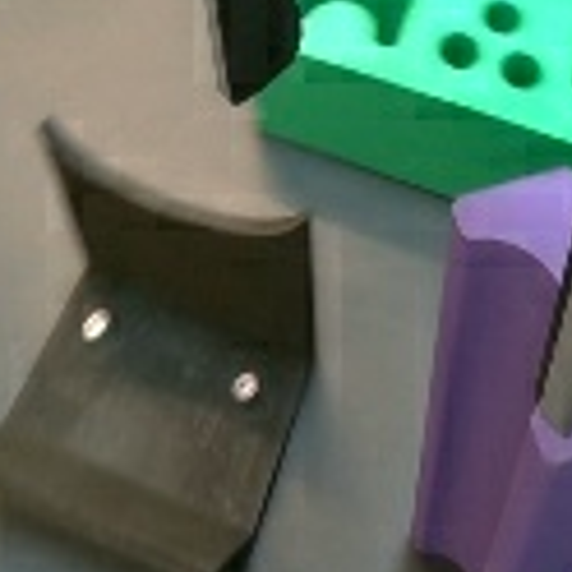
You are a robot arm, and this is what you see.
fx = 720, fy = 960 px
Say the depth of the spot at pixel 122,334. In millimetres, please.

about 345 mm

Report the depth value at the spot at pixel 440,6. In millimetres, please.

about 375 mm

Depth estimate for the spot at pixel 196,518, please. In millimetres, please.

about 293 mm

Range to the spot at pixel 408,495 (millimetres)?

about 303 mm

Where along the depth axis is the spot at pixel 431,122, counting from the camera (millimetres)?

about 354 mm

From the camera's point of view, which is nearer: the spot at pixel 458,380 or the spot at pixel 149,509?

the spot at pixel 458,380

